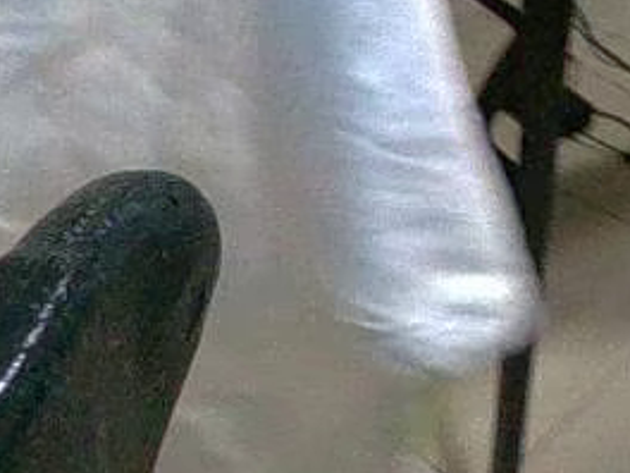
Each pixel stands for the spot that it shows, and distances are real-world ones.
> how far between the spot at (27, 271) and the spot at (177, 283)
Roughly is fine.
roughly 2 centimeters
> Tell me if the spot at (17, 407) is nearer to the camera than 3 centimeters.
no
> Can you tell how much farther the camera is from the spot at (156, 111) than from the spot at (10, 392)? Roughly is fine.
roughly 30 centimeters
> How far is the spot at (177, 283) from me, looking through this camera? Roughly is fine.
roughly 9 centimeters
> What depth would a depth sensor at the camera report for the spot at (27, 271)? Roughly is fine.
roughly 8 centimeters
